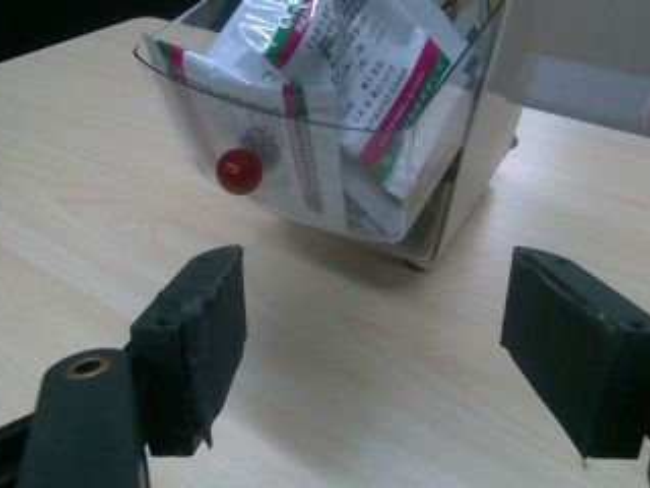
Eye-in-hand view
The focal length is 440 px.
Query: Depth of the surface at 415,411 from the viewer?
Result: 22.1 cm
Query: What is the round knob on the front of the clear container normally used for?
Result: Pulling the drawer open
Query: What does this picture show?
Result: Two dark gripper jaws are open above a light wooden table, facing a clear-fronted drawer that is pulled out and filled with printed packets.
Query: Work out which of the red knob at 238,171 and the surface at 267,352 is closer to the camera.
Result: the red knob at 238,171
